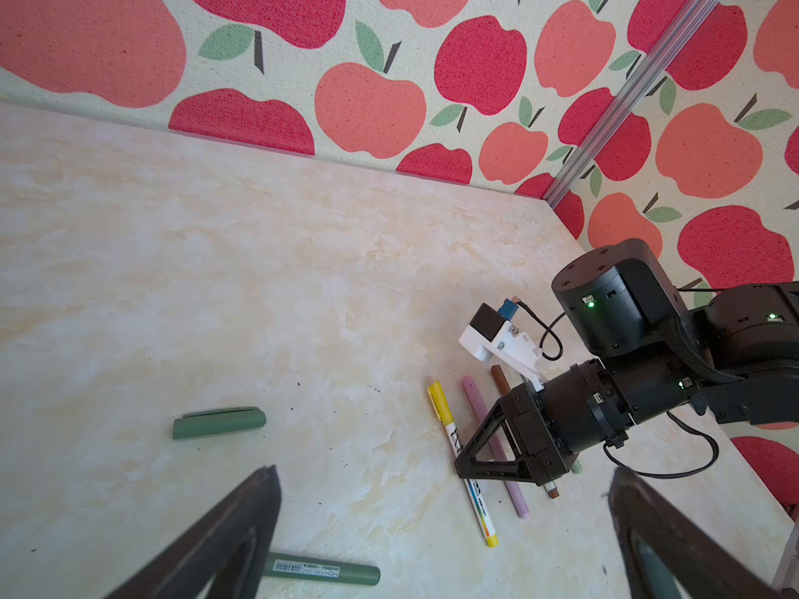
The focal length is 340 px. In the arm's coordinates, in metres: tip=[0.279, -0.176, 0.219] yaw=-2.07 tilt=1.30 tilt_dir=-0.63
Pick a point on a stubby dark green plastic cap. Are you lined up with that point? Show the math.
Stubby dark green plastic cap: pixel (242, 418)
Where the gripper would land, going straight down: (307, 589)
Error right in the picture ≈ -0.073 m
Error up in the picture ≈ 0.091 m
Picture right, in the arm's axes = (cos(yaw), sin(yaw)) = (cos(-2.07), sin(-2.07)) = (-0.479, -0.878)
Picture up, in the arm's axes = (-sin(yaw), cos(yaw)) = (0.878, -0.479)
Move = error right × picture right + error up × picture up = -0.073 × (-0.479, -0.878) + 0.091 × (0.878, -0.479) = (0.115, 0.021) m
Target = tip + move = (0.279, -0.176) + (0.115, 0.021) = (0.394, -0.155) m
Distance to move = √(0.115² + 0.021²) = 0.117 m
Lined up (within 0.02 m)? 0.117 ≥ 0.02, so no
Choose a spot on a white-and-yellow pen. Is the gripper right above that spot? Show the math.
White-and-yellow pen: pixel (435, 391)
Where the gripper would land, going straight down: (307, 589)
Error right in the picture ≈ 0.087 m
Error up in the picture ≈ 0.151 m
Picture right, in the arm's axes = (cos(yaw), sin(yaw)) = (cos(-2.07), sin(-2.07)) = (-0.479, -0.878)
Picture up, in the arm's axes = (-sin(yaw), cos(yaw)) = (0.878, -0.479)
Move = error right × picture right + error up × picture up = 0.087 × (-0.479, -0.878) + 0.151 × (0.878, -0.479) = (0.091, -0.149) m
Target = tip + move = (0.279, -0.176) + (0.091, -0.149) = (0.370, -0.325) m
Distance to move = √(0.091² + (-0.149)²) = 0.175 m
Lined up (within 0.02 m)? 0.175 ≥ 0.02, so no
